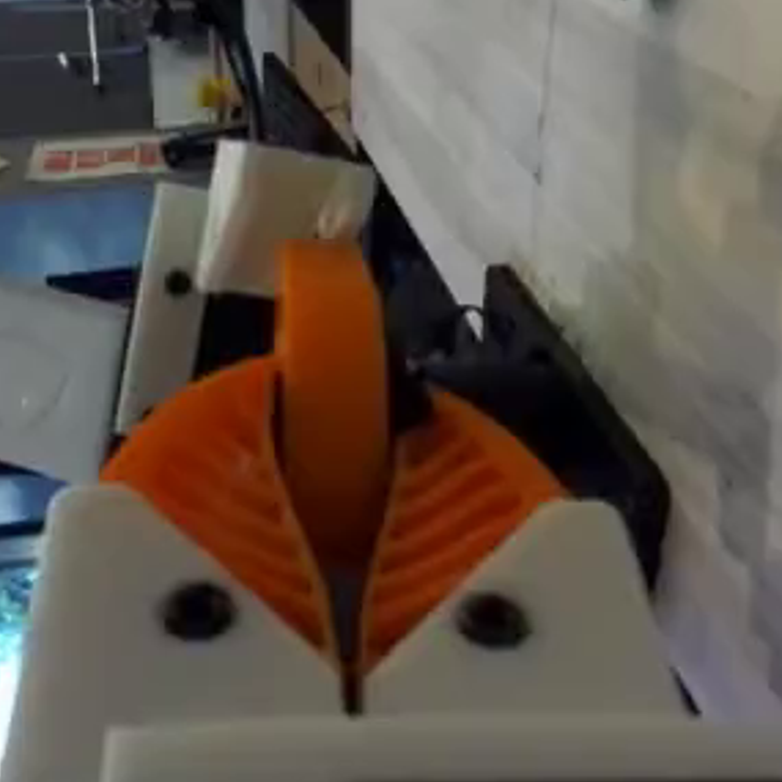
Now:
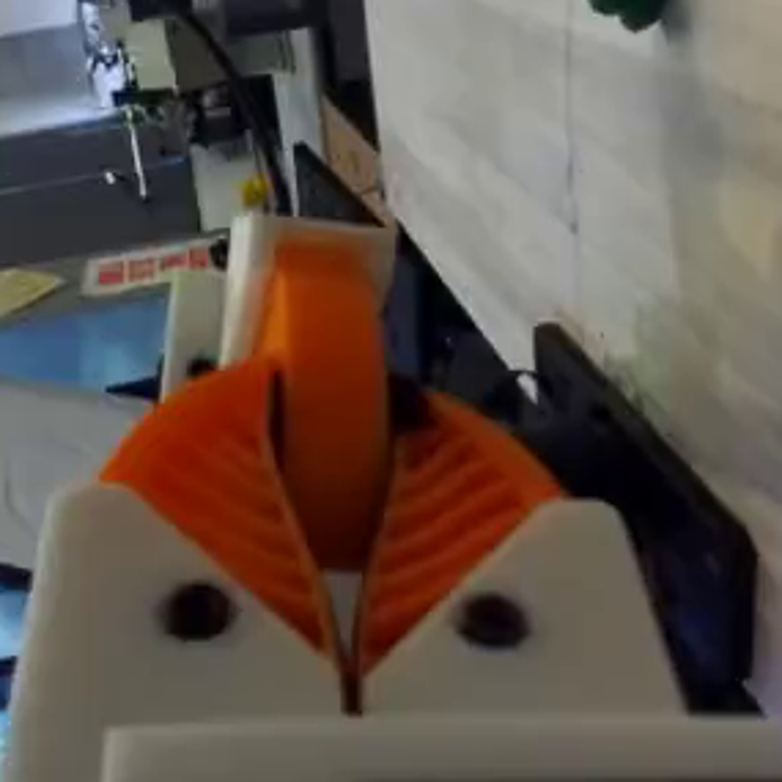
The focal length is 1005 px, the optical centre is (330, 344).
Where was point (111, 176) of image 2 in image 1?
[64, 59]
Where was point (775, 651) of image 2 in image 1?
[675, 586]
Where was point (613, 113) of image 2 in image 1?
[591, 72]
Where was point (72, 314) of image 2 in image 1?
[16, 197]
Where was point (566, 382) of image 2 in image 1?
[512, 322]
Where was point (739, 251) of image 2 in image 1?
[693, 220]
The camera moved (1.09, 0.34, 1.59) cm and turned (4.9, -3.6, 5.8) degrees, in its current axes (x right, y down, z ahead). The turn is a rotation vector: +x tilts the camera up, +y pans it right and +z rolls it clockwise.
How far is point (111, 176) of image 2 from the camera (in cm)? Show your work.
Match in image 1: (64, 59)
Lens distortion: small
Corrected for the turn = (64, 59) rotated by (-4.9, 3.6, -5.8) degrees = (113, 177)
Disparity in x = 113 - 111 = 2 px, too small to triangulate
Depth by eye ≈ 689.3 cm
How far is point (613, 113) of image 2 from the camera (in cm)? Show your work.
Match in image 1: (591, 72)
Lens distortion: small
Corrected for the turn = (591, 72) rotated by (-4.9, 3.6, -5.8) degrees = (629, 130)
Disparity in y = 130 - 113 = 17 px
Pixels from centre = 130 - 344 = -214 px
Depth = (focal length · move down - pixels from centre · move ahead) / disparity = (1005 · 0.34 - (-214) · 1.59) / 17 = (341.7 - (-340.26)) / 17 = 681.96 / 17 = 40.1 cm
